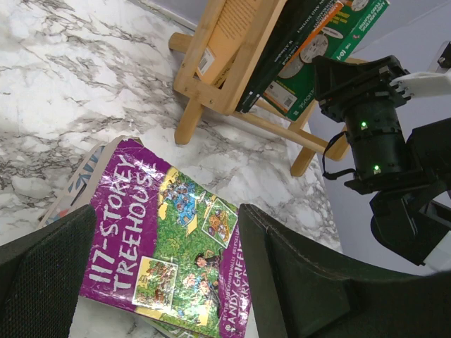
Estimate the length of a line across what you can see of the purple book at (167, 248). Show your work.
Actual span ≈ 12.5 cm
Opposite edges: (146, 315), (190, 179)
Span in the image = √((190 − 146)² + (315 − 179)²) = 143 px
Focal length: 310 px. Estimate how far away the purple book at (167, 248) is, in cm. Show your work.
Depth = focal length × actual span ÷ span in the image = 310 × 12.5 ÷ 143 = 27.1 cm
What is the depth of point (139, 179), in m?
0.27
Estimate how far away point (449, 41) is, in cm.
32.8
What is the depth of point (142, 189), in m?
0.27
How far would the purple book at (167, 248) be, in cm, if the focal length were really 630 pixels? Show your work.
Depth = focal length × actual span ÷ span in the image = 630 × 12.5 ÷ 143 = 55.1 cm
